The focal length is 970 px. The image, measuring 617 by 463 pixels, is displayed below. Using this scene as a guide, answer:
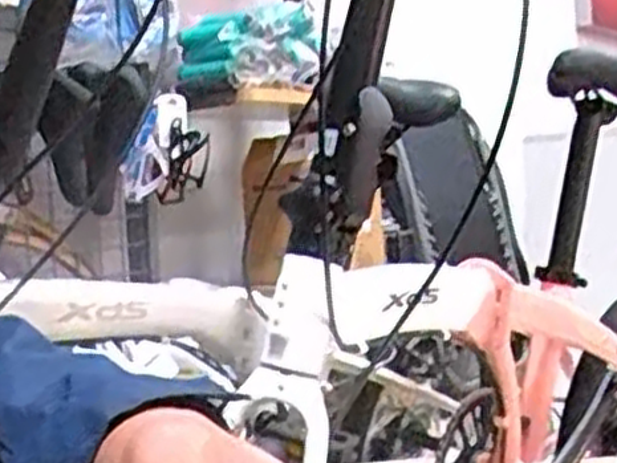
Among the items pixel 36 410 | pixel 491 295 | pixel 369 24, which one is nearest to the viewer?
pixel 36 410

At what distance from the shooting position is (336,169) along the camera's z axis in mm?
770

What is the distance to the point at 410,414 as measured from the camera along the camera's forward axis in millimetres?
1484

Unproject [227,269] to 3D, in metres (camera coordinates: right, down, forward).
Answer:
(-0.194, 0.092, 2.313)

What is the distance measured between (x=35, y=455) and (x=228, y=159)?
2045 millimetres

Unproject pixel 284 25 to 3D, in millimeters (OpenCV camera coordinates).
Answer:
(-44, -380, 1785)

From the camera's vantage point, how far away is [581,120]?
1216mm

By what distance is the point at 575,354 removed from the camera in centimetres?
133.5

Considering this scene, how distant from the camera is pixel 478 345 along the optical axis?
3.587 feet

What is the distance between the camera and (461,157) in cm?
250.1

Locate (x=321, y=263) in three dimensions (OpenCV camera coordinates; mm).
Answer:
(10, 25, 754)

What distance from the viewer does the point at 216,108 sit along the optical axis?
5.623 ft

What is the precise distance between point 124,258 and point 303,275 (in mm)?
1086

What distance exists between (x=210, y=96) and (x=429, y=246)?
958mm

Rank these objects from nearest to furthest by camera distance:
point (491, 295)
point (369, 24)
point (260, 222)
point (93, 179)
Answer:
point (369, 24), point (491, 295), point (93, 179), point (260, 222)

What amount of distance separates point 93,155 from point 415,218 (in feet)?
3.612

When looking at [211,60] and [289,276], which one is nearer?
[289,276]

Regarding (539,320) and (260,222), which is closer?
(539,320)

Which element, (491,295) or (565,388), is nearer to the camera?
(491,295)

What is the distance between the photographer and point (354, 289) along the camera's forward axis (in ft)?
2.953

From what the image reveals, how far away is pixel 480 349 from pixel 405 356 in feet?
0.885

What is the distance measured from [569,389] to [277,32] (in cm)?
83.1

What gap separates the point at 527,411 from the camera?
121.1 cm
